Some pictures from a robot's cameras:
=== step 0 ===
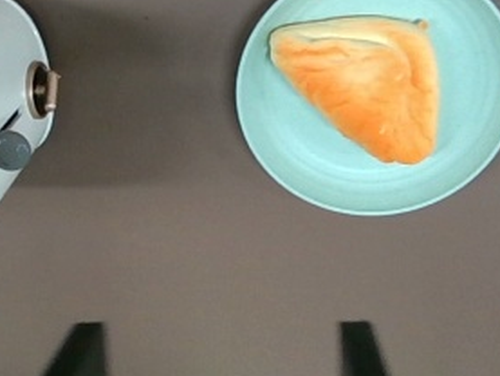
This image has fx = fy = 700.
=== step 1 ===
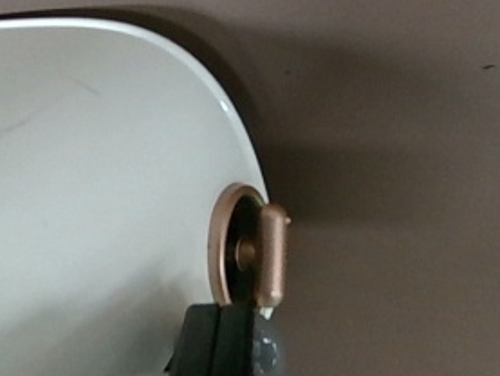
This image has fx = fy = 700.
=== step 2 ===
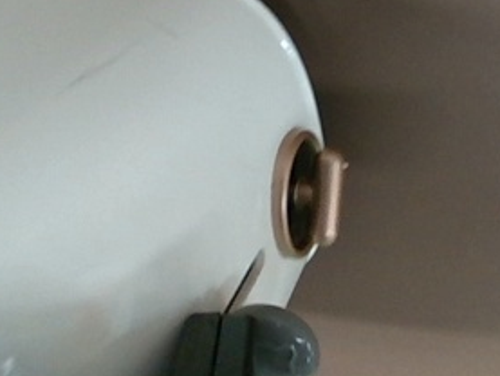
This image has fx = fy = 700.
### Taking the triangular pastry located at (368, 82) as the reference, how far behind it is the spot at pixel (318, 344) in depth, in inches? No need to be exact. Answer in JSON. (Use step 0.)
{"result_in": 7}

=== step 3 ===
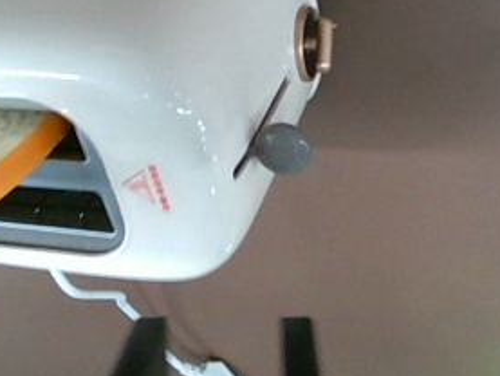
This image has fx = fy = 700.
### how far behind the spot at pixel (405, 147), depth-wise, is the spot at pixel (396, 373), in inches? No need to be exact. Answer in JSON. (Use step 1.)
{"result_in": 2}

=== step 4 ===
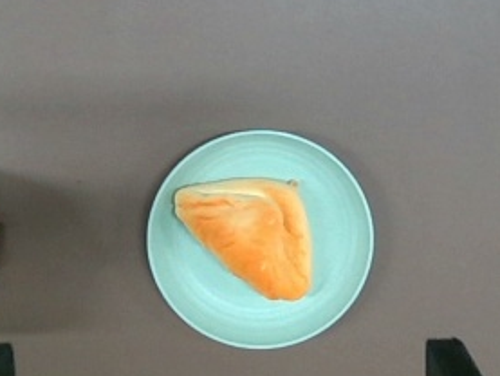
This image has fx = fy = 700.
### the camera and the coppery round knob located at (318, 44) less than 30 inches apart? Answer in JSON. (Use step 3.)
{"result": true}

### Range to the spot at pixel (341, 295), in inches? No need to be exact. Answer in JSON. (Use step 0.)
{"result_in": 24}

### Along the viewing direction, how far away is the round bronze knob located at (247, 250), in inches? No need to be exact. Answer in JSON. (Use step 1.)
{"result_in": 8}

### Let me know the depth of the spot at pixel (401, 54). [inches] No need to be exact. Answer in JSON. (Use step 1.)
{"result_in": 8}

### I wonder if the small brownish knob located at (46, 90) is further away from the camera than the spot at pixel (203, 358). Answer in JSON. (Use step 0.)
{"result": false}

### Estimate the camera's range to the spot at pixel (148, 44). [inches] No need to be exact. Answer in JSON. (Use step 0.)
{"result_in": 20}

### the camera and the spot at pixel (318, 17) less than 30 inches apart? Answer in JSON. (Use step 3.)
{"result": true}

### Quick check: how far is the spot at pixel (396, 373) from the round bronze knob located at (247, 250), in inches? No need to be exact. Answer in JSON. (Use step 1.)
{"result_in": 4}

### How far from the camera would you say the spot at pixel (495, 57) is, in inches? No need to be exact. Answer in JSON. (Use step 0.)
{"result_in": 19}

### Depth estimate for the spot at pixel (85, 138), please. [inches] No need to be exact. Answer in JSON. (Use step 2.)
{"result_in": 6}

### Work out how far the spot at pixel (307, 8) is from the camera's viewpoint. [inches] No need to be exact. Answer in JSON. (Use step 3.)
{"result_in": 13}

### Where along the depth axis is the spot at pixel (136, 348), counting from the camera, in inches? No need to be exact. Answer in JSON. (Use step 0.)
{"result_in": 26}

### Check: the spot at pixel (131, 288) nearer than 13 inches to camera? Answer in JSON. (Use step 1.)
{"result": true}

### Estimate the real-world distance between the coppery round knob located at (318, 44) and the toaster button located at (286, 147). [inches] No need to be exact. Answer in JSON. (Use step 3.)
{"result_in": 3}

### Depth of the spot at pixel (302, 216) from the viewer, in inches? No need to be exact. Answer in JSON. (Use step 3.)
{"result_in": 20}

